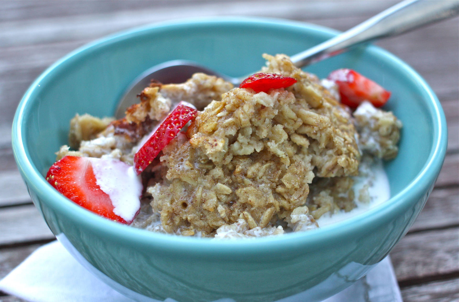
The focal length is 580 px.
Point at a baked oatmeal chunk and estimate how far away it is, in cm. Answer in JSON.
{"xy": [232, 165], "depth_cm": 19.8}
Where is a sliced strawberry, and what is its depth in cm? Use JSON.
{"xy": [87, 186], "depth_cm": 19.8}
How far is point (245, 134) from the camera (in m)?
0.196
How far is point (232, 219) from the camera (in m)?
0.193
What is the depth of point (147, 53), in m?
0.275
